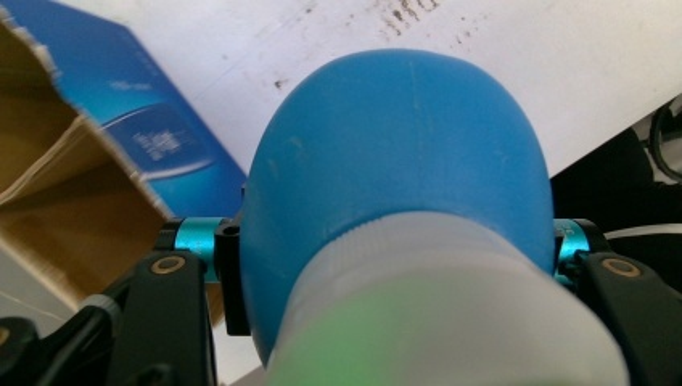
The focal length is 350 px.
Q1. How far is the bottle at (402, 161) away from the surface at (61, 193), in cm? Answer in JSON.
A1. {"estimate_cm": 30.5}

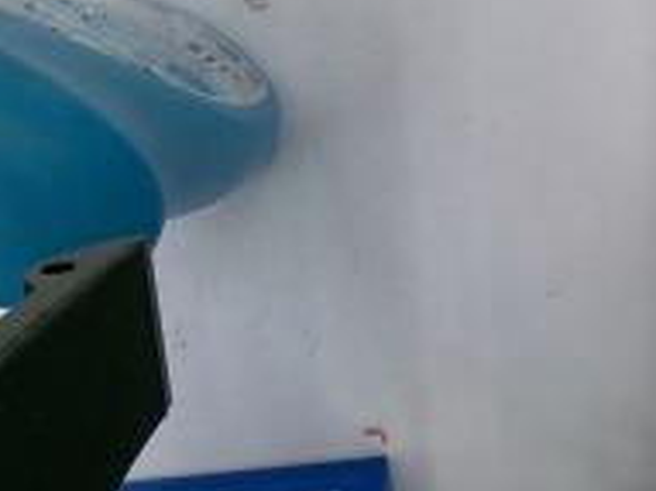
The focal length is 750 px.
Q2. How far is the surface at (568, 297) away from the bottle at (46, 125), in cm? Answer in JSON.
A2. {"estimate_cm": 22.6}

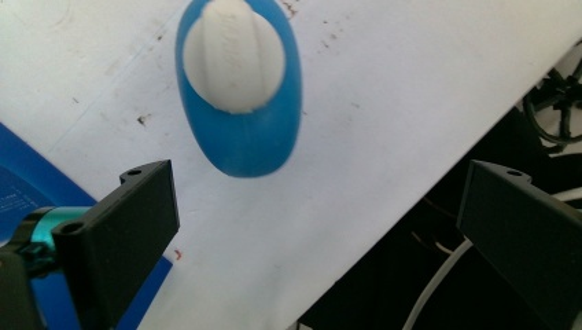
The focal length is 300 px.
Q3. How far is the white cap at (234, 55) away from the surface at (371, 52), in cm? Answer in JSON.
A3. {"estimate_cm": 23.3}

